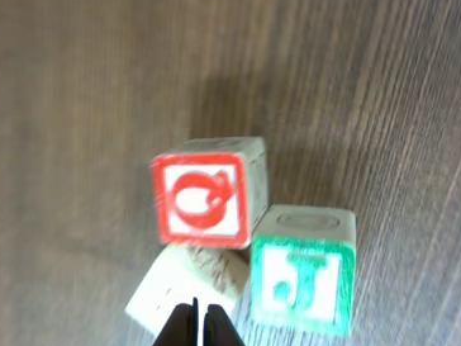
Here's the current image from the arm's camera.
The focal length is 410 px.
(1) If the image is revealed gradually from the bottom up, which of the green-lettered block at (303,238) or the red-letter block at (210,185) appears last?
Solution: The red-letter block.
(2) Would it be a mistake to describe the green-lettered block at (303,238) as being to the left of the red-letter block at (210,185) in this photo?
Solution: Yes.
(3) Which way should the wrist shift in the image, left or right, to go from hovering above the red-letter block at (210,185) to hovering above the green-lettered block at (303,238)?
Solution: Right.
(4) To drag a selection box from the center of the red-letter block at (210,185) to the center of the green-lettered block at (303,238) in top-origin pixel coordinates, would the y displacement be positive or negative?
Solution: Positive.
